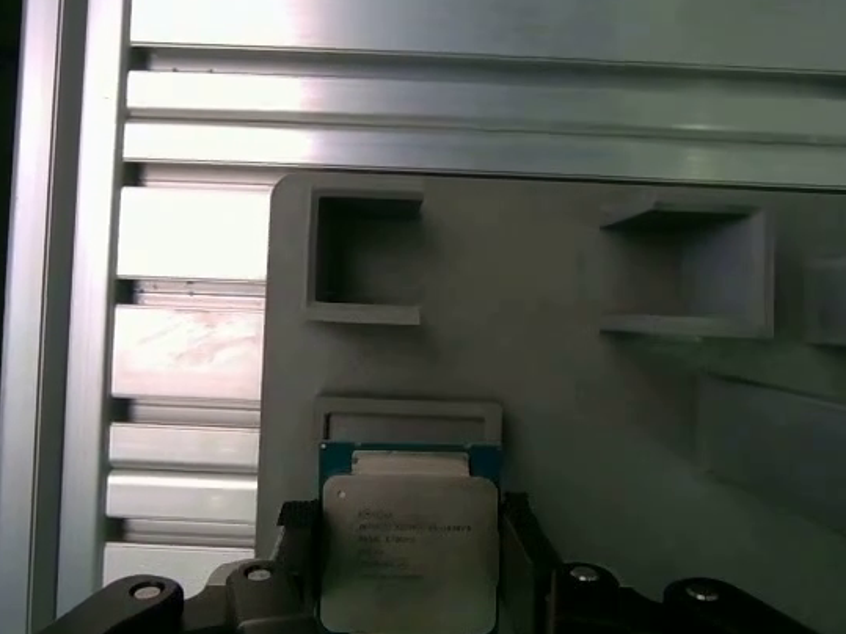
Determine the physical width of the grey fixture block at (x=689, y=265). In centimeters, please. Leave out the unit. Answer: 5.0
camera to the grey fixture block at (x=689, y=265) distance pls
In centimeters, please. Leave out the unit. Answer: 19.6
